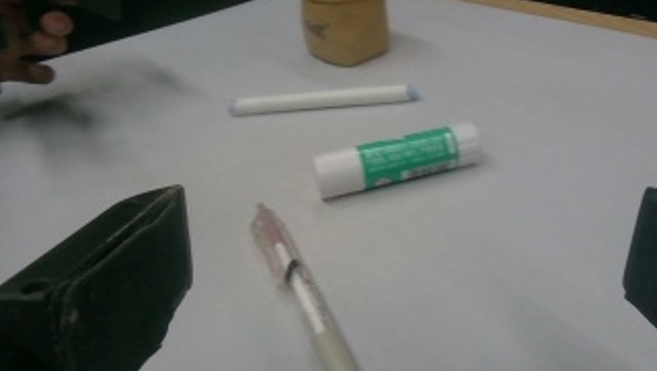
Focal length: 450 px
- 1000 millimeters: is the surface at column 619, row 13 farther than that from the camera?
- Yep
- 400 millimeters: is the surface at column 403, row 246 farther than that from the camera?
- Nope
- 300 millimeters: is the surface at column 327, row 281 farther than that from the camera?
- Nope
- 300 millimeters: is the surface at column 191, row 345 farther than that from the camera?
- Nope
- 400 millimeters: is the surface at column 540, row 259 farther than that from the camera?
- Nope
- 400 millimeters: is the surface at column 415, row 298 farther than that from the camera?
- Nope
